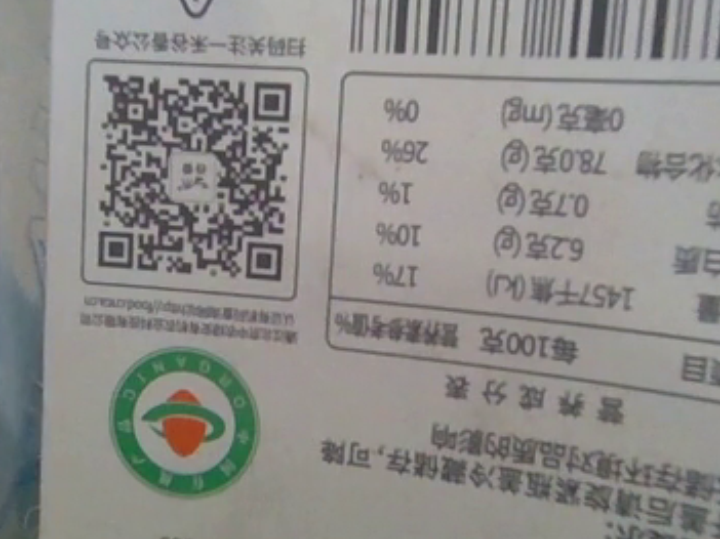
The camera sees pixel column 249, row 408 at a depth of 6.4 centimeters.
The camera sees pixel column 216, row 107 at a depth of 6.4 centimeters.
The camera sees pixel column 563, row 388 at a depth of 5.9 centimeters.
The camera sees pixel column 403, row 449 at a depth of 6.1 centimeters.
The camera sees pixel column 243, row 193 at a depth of 6.4 centimeters.
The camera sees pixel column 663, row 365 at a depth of 5.7 centimeters.
